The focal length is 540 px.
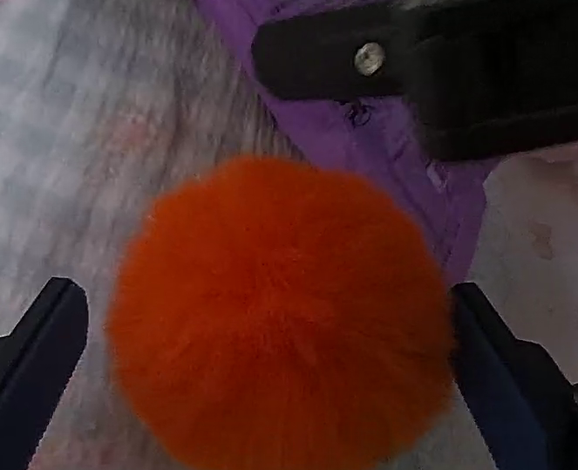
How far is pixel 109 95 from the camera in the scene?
0.14 metres

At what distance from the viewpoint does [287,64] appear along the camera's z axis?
9.7cm

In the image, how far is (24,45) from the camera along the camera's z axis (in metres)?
0.14

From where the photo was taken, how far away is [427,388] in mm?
105

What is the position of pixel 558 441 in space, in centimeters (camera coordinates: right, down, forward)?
(3.9, 3.1, 6.7)

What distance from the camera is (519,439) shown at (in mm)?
76

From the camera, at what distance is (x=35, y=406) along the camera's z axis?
0.08 metres

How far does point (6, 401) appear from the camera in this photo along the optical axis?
0.07 m

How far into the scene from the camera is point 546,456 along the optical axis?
6.6 centimetres

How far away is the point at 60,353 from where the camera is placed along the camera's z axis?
0.313 ft

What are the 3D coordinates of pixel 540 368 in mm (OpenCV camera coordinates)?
(43, 24, 83)
